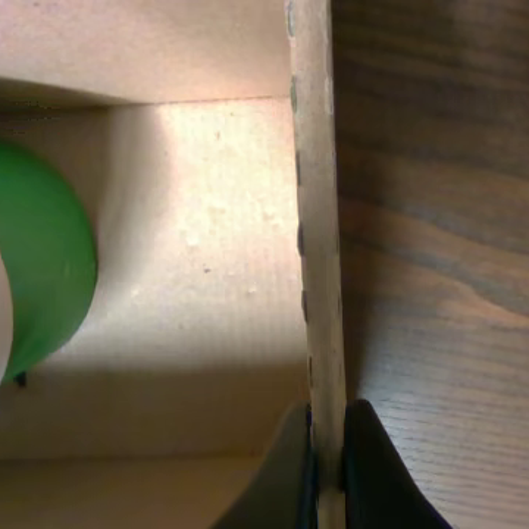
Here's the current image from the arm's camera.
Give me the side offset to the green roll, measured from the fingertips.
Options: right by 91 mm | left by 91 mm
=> left by 91 mm
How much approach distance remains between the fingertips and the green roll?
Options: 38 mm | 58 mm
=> 58 mm
